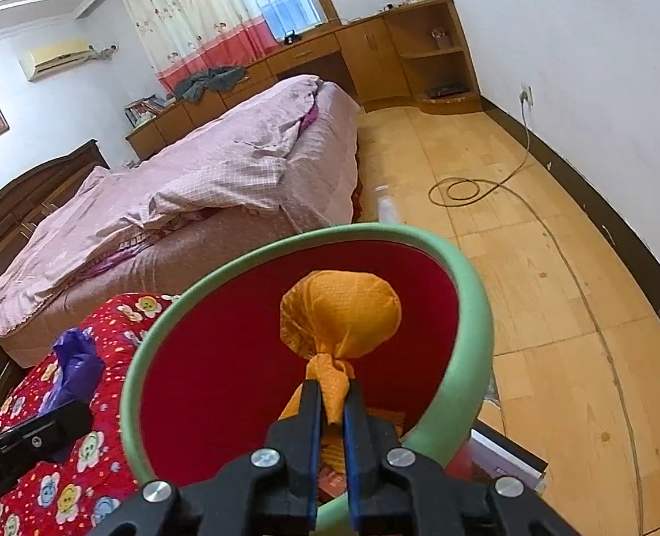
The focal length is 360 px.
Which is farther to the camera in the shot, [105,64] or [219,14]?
[105,64]

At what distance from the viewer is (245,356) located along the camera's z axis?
0.997 ft

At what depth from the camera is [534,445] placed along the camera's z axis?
1.791ft

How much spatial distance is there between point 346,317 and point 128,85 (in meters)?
4.19

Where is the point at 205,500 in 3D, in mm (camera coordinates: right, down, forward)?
(-26, 48, 59)

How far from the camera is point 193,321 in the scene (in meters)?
0.28

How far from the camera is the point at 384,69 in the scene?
245.6 cm

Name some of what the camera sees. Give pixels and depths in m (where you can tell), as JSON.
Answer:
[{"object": "coiled cable", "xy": [465, 189]}, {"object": "purple bag", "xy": [76, 361]}, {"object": "orange tied-up bag", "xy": [341, 312], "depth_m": 0.127}]

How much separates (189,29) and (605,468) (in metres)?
3.98

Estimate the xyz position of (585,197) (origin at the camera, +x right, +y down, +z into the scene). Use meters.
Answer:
(0.856, -0.258, 0.946)

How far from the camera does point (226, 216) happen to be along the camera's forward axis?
773 millimetres

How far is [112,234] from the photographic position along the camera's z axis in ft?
2.97

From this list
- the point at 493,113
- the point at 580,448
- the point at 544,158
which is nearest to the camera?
the point at 580,448

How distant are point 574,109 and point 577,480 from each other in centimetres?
104.2

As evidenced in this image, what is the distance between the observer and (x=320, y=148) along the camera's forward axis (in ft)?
3.52

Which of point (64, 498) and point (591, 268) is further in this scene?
point (591, 268)

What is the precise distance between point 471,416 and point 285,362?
223 mm

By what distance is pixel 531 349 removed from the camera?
0.72 m
